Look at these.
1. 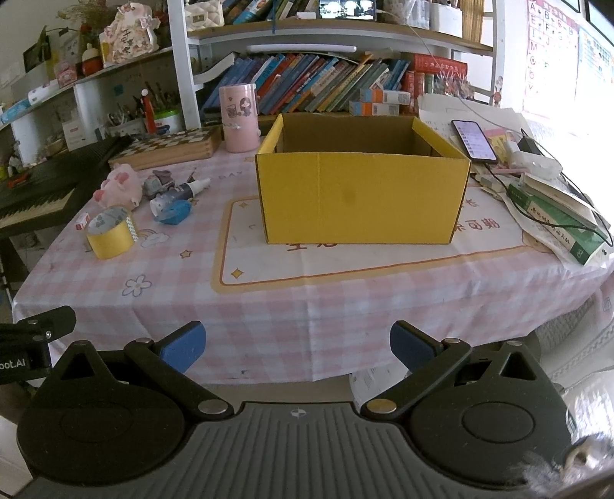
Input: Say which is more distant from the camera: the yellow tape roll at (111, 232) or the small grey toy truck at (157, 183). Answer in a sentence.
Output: The small grey toy truck is the more distant one.
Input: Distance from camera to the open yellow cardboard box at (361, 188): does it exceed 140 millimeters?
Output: Yes.
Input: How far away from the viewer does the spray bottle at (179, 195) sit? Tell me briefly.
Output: Close to 431 millimeters.
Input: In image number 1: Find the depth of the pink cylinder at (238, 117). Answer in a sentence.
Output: It's roughly 587 millimeters from the lens.
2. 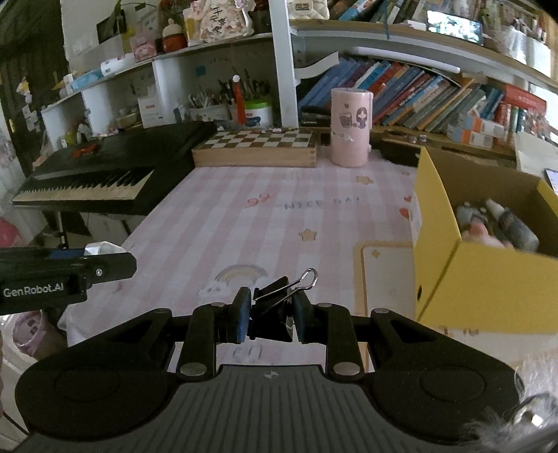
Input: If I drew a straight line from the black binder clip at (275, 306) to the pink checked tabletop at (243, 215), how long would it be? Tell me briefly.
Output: Close to 306 millimeters.
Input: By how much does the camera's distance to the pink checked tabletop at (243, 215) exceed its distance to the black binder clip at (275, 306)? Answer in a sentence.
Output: That's about 297 millimeters.
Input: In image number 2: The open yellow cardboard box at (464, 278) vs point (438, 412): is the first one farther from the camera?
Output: Yes.
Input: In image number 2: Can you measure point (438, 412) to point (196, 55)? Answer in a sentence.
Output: It comes to 1085 millimeters.
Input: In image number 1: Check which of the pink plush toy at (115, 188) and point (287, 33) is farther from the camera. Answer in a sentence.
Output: The farther one is point (287, 33).
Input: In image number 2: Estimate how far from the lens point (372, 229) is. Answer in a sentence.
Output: The camera is 359 millimeters from point (372, 229).
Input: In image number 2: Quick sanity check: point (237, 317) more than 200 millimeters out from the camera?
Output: No.
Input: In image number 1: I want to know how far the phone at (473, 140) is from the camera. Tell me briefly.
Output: Estimated at 531 millimeters.
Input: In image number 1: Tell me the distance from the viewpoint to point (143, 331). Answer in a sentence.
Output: I'd estimate 311 millimeters.
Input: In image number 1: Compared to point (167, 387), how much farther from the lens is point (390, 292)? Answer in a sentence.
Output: That's about 232 millimeters.
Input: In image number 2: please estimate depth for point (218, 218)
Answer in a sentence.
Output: It's about 418 millimeters away.
